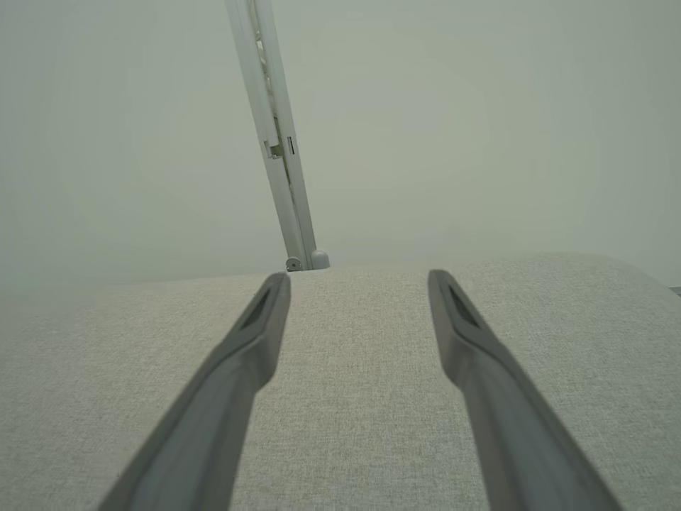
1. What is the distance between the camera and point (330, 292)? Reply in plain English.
Maybe 0.430 m.
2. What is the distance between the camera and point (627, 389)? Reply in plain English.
Maybe 0.255 m.
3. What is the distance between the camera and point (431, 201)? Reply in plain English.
Maybe 0.743 m.
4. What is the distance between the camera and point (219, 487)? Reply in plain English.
Maybe 0.061 m.
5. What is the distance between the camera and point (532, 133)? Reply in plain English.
Maybe 0.662 m.
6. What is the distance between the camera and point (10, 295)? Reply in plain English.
Maybe 0.954 m.
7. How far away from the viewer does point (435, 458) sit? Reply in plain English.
The camera is 0.228 m from point (435, 458).
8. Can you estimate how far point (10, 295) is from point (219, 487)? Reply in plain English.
My estimate is 1.268 m.
